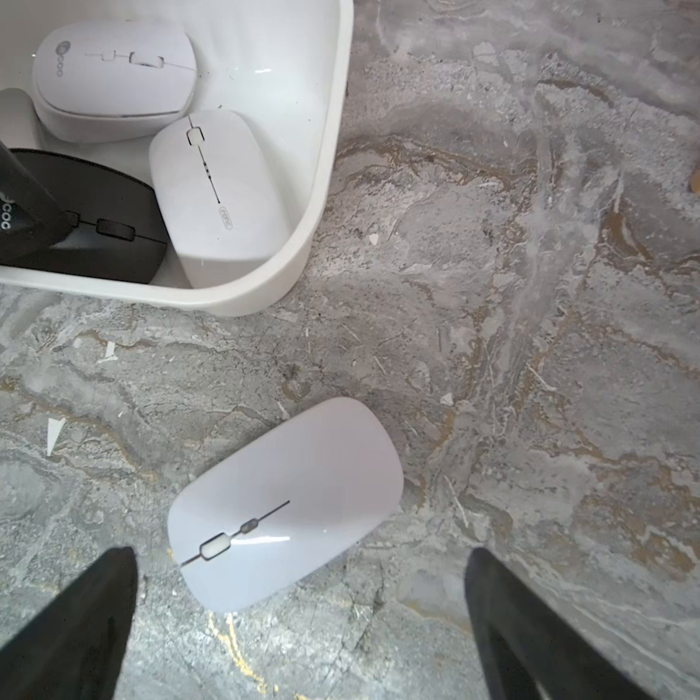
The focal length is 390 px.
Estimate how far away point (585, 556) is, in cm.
17.7
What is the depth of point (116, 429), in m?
0.21
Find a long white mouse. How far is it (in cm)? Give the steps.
Pixel: (223, 210)
Edges: (163, 216), (271, 173)
Size in the image = sqrt((271 - 163)^2 + (216 - 173)^2) = 116 px
Actual size ≈ 5.7 cm
Distance from the camera = focal length * actual size / size in the image = 390 * 5.7 / 116 = 19.2 cm
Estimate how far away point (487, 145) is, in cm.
21.6
